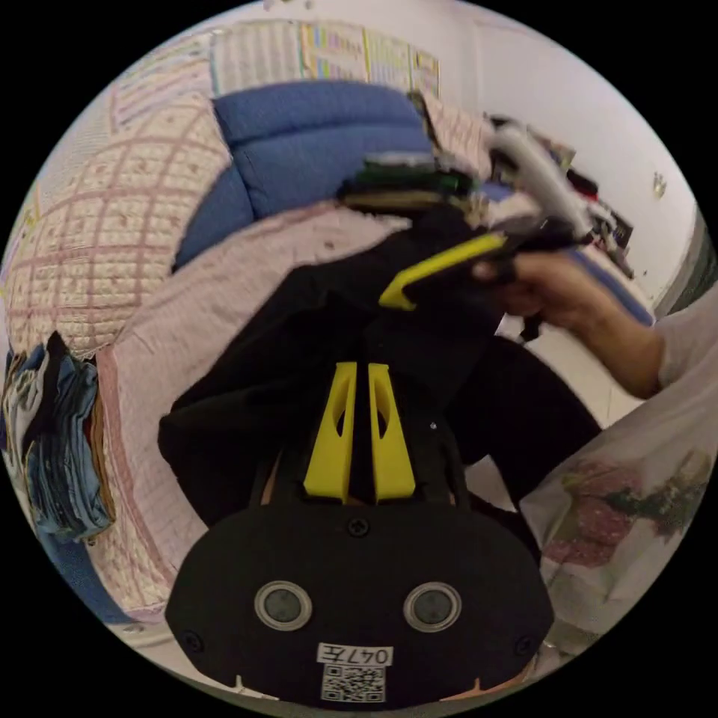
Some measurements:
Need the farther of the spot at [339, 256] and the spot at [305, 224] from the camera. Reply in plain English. Measured from the camera, the farther of the spot at [339, 256] and the spot at [305, 224] is the spot at [305, 224].
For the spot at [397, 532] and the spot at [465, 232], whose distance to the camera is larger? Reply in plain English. Of the spot at [397, 532] and the spot at [465, 232], the camera is farther from the spot at [465, 232].
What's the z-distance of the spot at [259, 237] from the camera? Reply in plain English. The distance between the camera and the spot at [259, 237] comes out to 65.7 cm.
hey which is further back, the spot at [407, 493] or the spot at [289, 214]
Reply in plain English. As for the spot at [407, 493] and the spot at [289, 214], the farther away is the spot at [289, 214].
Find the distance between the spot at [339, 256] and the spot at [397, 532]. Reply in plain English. The vector from the spot at [339, 256] to the spot at [397, 532] has a length of 65.4 cm.
